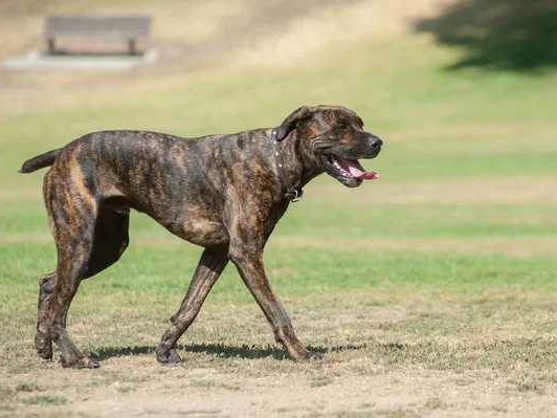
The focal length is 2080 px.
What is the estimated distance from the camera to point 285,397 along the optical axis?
1459cm

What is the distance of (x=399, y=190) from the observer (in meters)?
56.9

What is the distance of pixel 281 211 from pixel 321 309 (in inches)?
272

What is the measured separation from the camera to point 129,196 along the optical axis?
683 inches

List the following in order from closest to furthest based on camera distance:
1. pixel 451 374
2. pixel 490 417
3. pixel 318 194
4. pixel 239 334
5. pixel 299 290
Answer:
pixel 490 417 < pixel 451 374 < pixel 239 334 < pixel 299 290 < pixel 318 194

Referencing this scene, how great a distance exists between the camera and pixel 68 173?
17.1 metres

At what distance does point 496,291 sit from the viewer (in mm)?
27304

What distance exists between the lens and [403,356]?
17637 mm

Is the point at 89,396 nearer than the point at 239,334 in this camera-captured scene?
Yes

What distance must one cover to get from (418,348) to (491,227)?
81.0 ft

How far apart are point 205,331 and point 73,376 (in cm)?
494

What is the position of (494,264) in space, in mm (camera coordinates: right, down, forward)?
(3410, 875, 32740)

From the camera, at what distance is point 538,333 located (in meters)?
20.3

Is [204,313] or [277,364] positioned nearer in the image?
[277,364]

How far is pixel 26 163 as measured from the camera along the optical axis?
699 inches

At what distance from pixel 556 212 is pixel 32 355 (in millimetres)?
30817

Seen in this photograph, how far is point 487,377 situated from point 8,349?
4525mm

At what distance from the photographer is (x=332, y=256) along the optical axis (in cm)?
3450

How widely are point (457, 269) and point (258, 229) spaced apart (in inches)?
581

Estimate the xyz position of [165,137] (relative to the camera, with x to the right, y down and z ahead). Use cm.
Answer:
(-96, -60, 1764)

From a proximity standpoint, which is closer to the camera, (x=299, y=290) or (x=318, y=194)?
(x=299, y=290)

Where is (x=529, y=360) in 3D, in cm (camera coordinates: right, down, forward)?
(208, 126, 1724)

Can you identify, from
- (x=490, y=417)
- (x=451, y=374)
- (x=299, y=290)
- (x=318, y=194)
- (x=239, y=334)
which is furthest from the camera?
(x=318, y=194)
